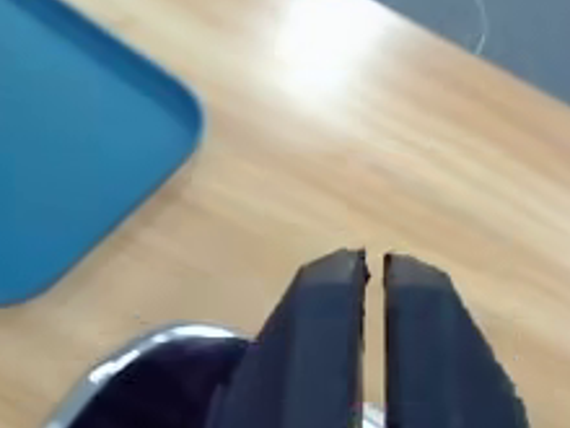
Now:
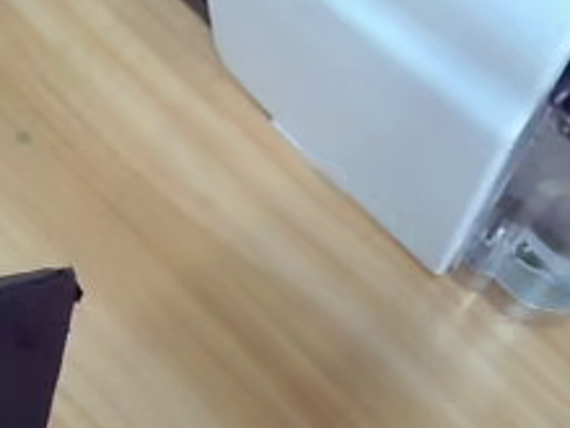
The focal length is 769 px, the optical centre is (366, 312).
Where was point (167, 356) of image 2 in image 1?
out of view
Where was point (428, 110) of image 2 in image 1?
out of view
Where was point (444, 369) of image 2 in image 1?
out of view
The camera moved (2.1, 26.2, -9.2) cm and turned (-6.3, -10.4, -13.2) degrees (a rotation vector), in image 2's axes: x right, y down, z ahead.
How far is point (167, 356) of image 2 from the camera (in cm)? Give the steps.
Same point in image 1: out of view, so can't triangulate
Depth ≈ 37.7 cm
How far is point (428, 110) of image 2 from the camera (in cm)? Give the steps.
Same point in image 1: out of view, so can't triangulate
Depth ≈ 28.8 cm
